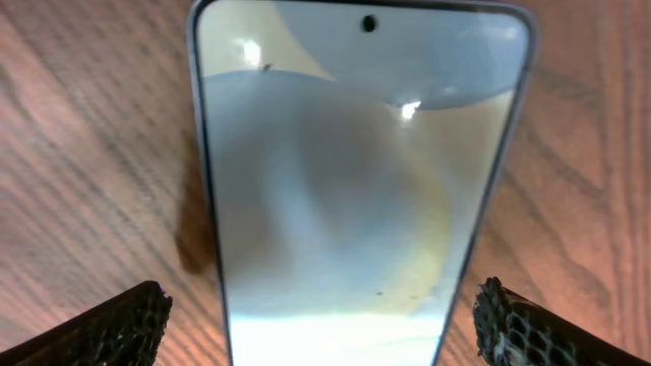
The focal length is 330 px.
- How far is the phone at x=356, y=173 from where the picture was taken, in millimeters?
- 82 millimeters.
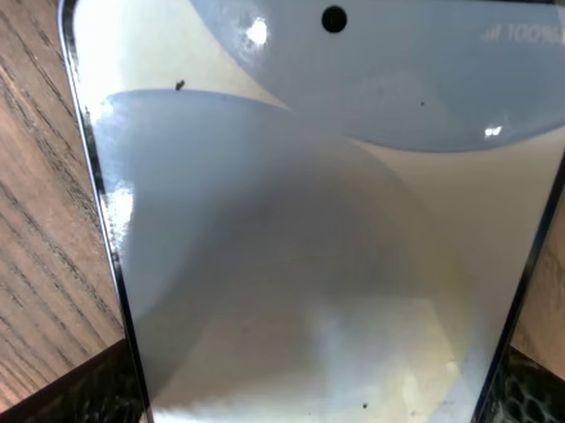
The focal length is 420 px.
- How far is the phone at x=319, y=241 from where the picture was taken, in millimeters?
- 72 millimeters.
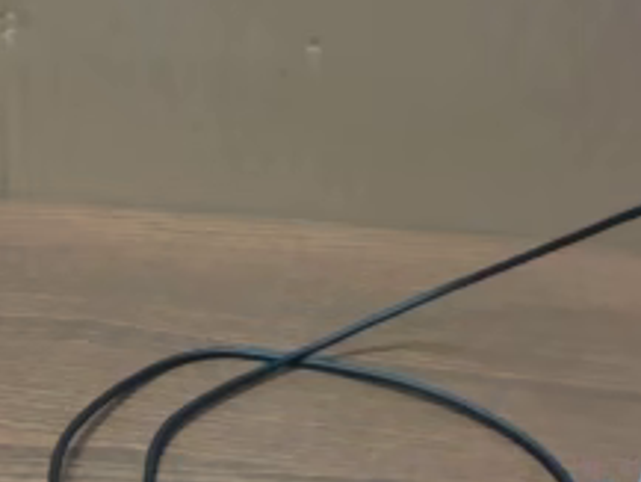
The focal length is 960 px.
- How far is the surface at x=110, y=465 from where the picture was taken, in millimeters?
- 395 millimeters.
